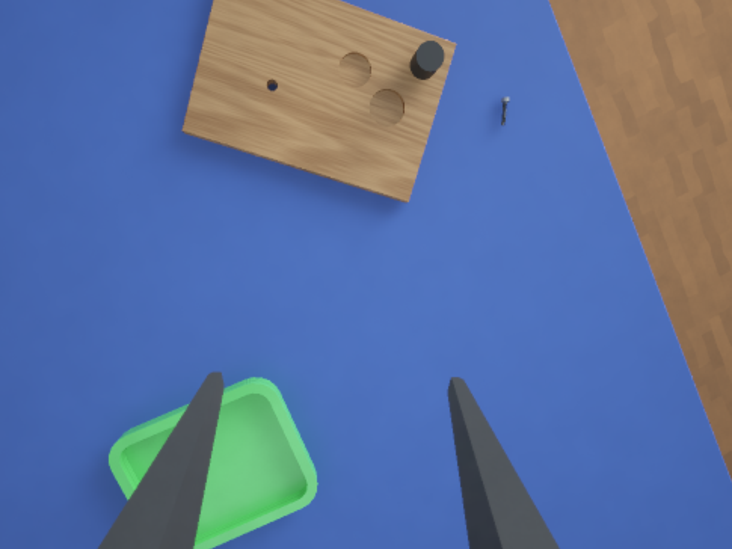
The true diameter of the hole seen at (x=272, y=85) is 0.008 m.
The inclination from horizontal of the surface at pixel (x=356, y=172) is 0 deg.
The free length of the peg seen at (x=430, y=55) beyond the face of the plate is 0.018 m.
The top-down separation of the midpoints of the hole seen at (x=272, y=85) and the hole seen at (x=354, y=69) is 0.058 m.
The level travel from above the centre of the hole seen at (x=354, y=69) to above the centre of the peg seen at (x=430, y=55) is 0.048 m.
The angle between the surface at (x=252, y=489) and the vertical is 90 deg.
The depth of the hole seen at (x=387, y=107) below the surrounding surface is 0.004 m.
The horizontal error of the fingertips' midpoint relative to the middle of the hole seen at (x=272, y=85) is 0.142 m.
